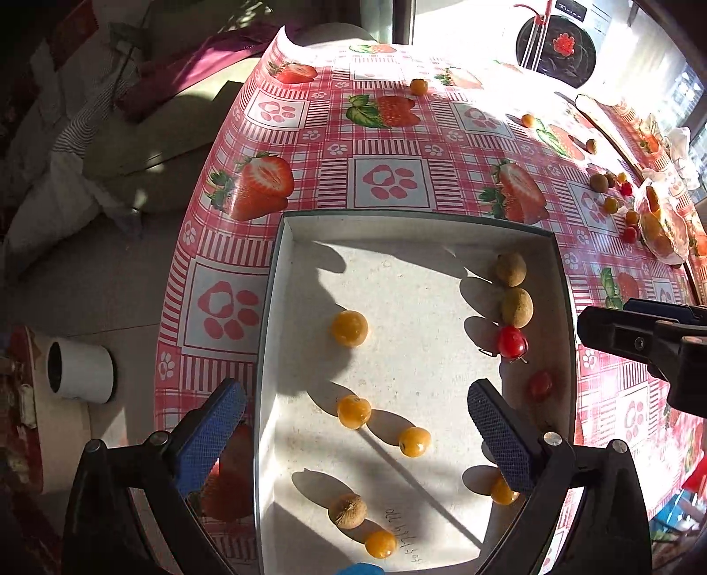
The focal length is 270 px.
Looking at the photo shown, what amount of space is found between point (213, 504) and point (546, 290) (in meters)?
0.310

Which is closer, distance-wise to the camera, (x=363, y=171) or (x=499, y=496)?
(x=499, y=496)

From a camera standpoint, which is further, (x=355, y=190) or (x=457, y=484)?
(x=355, y=190)

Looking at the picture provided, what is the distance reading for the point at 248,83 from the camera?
220 millimetres

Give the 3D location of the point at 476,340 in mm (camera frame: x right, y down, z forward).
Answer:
(87, 28, 184)

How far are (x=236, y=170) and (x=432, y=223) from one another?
7.29 inches

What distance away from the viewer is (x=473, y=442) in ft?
0.531

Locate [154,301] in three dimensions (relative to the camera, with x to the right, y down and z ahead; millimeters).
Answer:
(-754, 0, 819)

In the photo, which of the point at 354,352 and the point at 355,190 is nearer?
the point at 354,352

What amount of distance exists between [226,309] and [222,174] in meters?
0.123

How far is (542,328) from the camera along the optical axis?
18.2 cm

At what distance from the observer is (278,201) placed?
22.9cm

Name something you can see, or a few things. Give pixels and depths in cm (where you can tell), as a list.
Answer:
- round yellow-orange fruit [349,327]: 17.4 cm
- white cylindrical container [79,373]
- shallow white rectangular tray [411,226]: 19.1 cm
- brown wrinkled fruit [347,511]: 13.3 cm
- stem [524,360]: 17.7 cm

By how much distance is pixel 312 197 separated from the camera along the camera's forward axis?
230mm

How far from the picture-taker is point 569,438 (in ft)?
0.424

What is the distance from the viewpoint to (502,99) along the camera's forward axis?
0.927 feet

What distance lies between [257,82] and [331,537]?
0.471 meters

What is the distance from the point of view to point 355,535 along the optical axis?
0.144m
